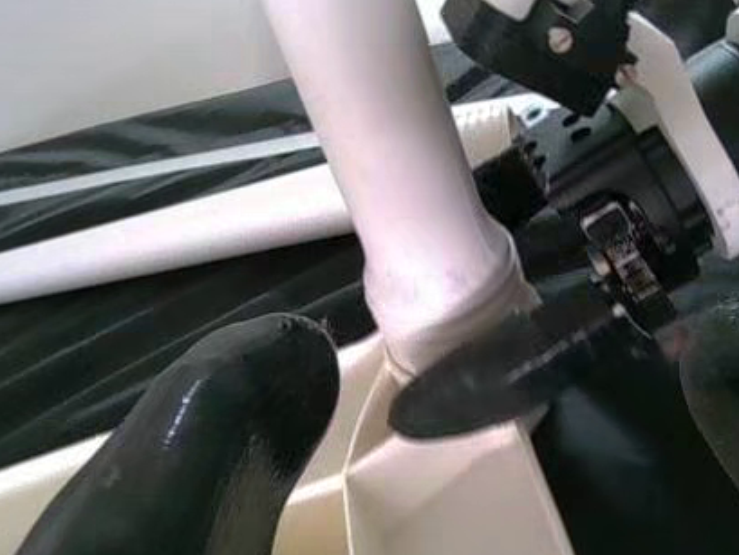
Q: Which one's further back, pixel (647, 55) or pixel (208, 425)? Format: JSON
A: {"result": "pixel (647, 55)"}
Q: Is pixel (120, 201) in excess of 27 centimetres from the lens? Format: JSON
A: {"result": true}
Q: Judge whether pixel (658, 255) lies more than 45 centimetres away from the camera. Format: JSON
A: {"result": false}
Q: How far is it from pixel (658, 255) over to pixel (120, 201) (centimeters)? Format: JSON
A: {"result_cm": 49.5}
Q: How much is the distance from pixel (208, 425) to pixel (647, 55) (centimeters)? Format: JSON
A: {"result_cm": 14.8}
